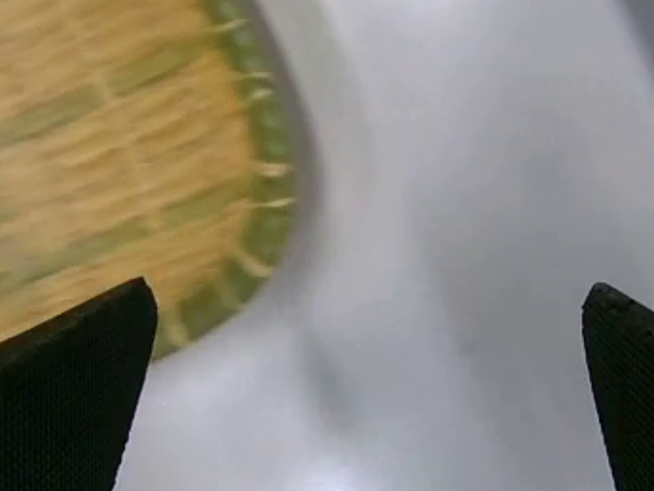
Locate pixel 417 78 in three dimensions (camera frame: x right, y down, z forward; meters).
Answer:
(0.028, -0.052, 0.228)

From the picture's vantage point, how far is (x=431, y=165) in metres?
0.235

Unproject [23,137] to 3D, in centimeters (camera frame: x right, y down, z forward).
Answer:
(-9.7, -3.5, 24.7)

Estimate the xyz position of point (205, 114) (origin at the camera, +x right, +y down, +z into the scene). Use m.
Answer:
(-0.036, -0.039, 0.223)

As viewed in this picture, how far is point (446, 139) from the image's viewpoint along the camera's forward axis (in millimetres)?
231

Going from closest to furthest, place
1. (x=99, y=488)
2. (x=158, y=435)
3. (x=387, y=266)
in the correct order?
(x=99, y=488), (x=387, y=266), (x=158, y=435)

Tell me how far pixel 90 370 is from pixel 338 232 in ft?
0.426

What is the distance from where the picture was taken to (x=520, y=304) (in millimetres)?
241

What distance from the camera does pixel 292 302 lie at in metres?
0.254

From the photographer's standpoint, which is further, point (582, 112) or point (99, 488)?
point (582, 112)

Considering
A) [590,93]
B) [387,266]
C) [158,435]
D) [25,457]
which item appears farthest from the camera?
[158,435]

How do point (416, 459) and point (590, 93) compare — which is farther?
point (416, 459)

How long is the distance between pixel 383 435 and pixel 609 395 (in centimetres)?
14.3

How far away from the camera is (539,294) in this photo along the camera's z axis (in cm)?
24.0

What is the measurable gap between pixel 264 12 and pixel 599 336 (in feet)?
0.489

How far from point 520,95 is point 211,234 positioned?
10.4cm

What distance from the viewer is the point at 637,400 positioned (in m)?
0.112

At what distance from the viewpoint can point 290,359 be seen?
0.852ft

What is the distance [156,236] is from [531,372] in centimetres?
13.0

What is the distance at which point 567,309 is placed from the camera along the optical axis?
0.785 feet

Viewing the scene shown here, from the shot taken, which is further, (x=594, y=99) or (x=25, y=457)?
(x=594, y=99)

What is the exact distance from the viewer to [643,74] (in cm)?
21.6

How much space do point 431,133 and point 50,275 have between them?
0.132 metres
